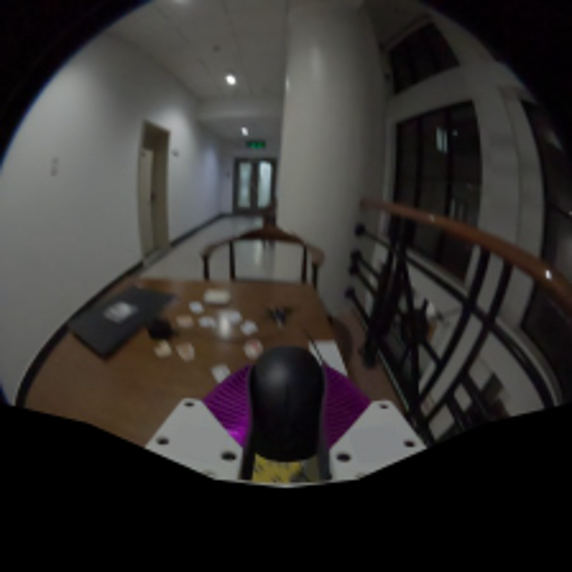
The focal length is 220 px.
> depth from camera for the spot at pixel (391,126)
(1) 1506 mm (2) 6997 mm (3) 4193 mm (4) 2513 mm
(3) 4193 mm
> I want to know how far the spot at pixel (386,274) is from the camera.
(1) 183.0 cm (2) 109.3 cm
(2) 109.3 cm
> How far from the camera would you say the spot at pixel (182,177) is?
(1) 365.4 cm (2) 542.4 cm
(1) 365.4 cm
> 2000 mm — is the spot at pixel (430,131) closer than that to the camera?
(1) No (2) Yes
(1) No
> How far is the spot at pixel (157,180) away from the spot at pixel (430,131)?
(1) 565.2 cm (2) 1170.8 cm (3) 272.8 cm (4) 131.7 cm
(1) 565.2 cm
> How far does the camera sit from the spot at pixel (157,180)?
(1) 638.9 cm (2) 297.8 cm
(2) 297.8 cm
